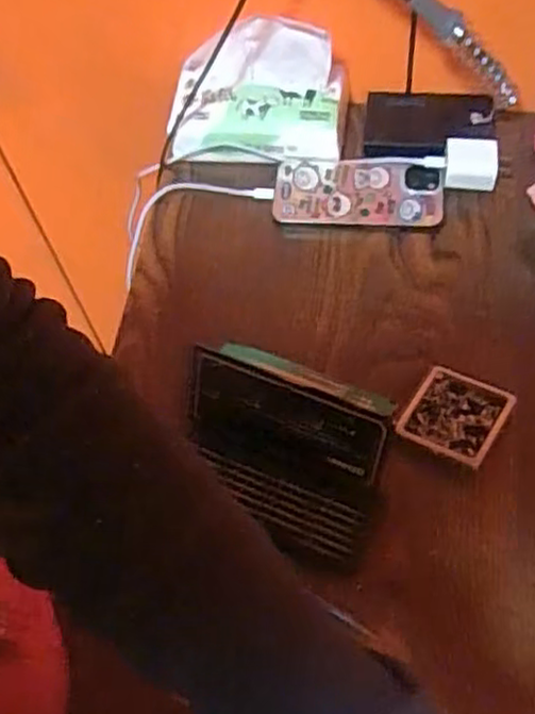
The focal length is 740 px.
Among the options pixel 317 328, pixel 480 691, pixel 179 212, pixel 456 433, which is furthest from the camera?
pixel 179 212

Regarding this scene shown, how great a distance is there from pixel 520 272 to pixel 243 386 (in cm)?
23.2

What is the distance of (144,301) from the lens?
2.104 ft

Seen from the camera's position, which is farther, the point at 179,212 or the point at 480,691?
the point at 179,212

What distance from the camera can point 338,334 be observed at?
0.576 metres

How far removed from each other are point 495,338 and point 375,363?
0.089m

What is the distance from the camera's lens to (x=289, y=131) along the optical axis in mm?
634

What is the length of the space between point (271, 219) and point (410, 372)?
0.606 feet

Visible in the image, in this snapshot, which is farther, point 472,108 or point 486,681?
point 472,108

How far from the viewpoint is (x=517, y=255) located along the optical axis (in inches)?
22.61

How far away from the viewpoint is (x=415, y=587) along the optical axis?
1.498 feet

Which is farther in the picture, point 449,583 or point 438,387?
point 438,387

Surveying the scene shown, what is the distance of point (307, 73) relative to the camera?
0.637m

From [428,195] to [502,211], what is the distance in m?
0.060

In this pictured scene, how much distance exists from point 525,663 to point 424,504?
12.0 centimetres

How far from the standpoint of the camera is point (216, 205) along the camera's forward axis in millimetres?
656

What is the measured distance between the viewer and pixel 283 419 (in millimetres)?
507

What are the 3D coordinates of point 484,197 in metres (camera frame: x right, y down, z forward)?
(0.177, -0.127, 0.614)

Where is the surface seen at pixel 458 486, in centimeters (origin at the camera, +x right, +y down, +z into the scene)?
(13.0, 8.8, 48.5)

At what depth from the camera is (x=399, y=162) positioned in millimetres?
619

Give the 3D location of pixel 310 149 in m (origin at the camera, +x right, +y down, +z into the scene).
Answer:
(0.037, -0.165, 0.636)

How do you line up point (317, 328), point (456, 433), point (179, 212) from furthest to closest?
point (179, 212)
point (317, 328)
point (456, 433)

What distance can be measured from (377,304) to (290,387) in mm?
119
